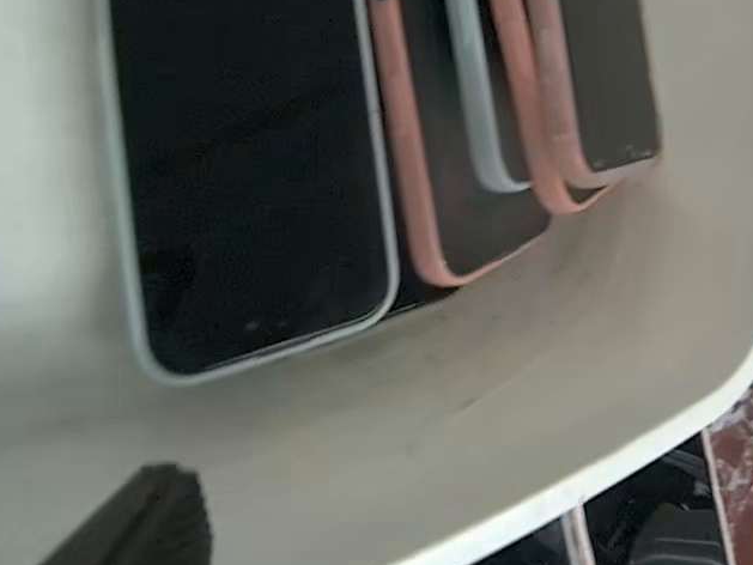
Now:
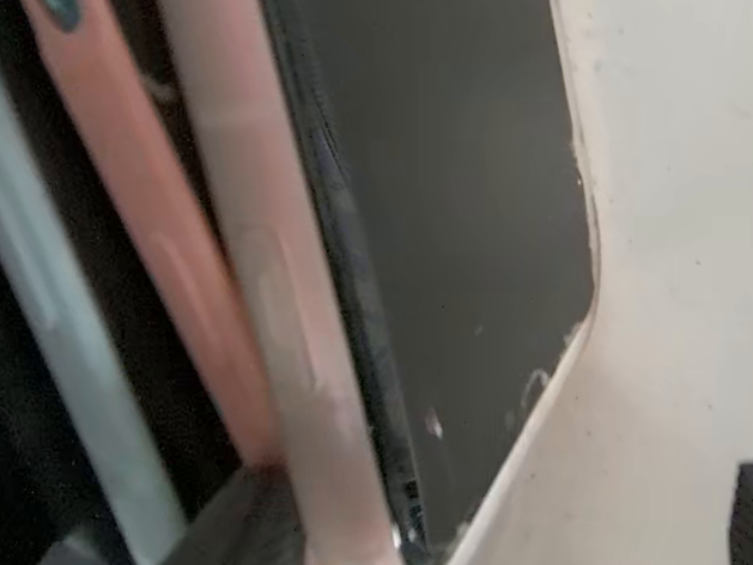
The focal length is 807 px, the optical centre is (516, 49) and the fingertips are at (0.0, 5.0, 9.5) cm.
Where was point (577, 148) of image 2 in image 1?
[651, 75]
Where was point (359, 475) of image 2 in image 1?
[566, 105]
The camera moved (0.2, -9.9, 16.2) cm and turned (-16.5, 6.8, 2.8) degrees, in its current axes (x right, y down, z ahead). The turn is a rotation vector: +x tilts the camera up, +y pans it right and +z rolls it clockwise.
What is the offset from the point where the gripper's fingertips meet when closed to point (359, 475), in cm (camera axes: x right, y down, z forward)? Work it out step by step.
In image 1: (566, 105)
Lens distortion: small
Without the rotation = (566, 105) rotated by (16.5, -6.8, -2.8) degrees = (466, -131)
Shift in y = -131 - 475 = -606 px
Pixels from centre = -131 - 49 = -180 px
Depth = (focal length * move down - pixels from centre * move ahead) / shift = (807 * (-9.9) - (-180) * 16.2) / (-606) = (-7989.3 - (-2916)) / (-606) = -5073.3 / (-606) = 8.4 cm
Right of the camera: about -1.6 cm
Down from the camera: about 4.1 cm
From the fingertips = (right, down, depth) - fingertips = (-1.6, 4.1, 8.4) - (0.0, 5.0, 9.5) = (-1.6, -0.9, -1.1) cm
Is that point where the fingertips would close? maybe
